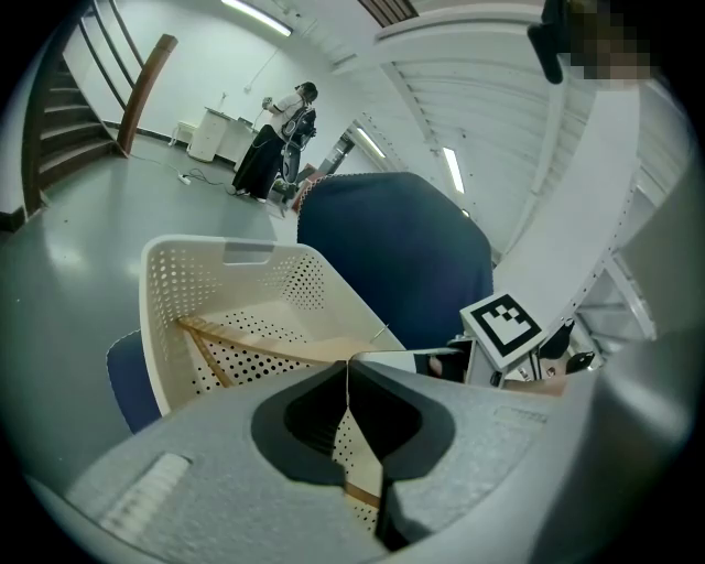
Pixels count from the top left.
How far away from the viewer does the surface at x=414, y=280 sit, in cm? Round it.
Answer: 30
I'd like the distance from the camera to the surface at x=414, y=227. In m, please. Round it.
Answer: 0.30
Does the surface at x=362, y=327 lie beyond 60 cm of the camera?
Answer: No
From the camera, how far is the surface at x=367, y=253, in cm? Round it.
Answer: 32
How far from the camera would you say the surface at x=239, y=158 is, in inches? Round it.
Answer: 81
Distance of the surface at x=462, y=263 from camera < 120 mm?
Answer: No
